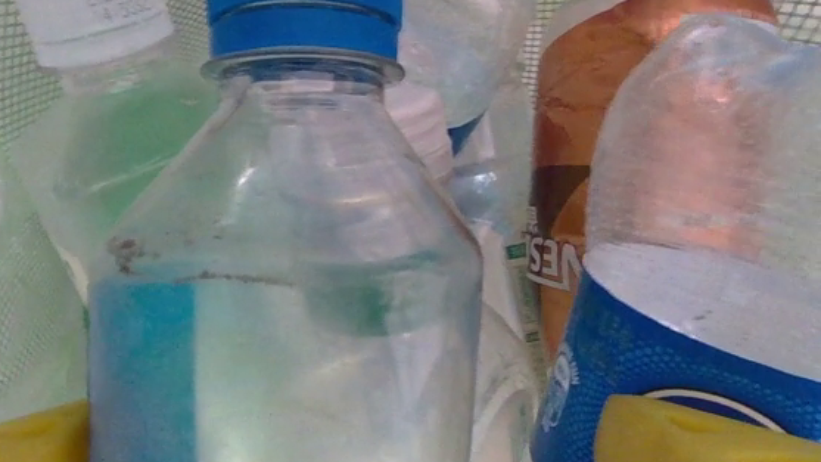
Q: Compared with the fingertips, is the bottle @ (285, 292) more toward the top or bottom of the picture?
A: The bottle @ (285, 292) is nearer the top of the picture than the fingertips.
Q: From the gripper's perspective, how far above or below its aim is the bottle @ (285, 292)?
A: That's 3.5 centimetres up, gripper frame.
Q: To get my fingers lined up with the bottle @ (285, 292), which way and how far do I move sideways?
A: Estimate: 0.9 centimetres to the left.
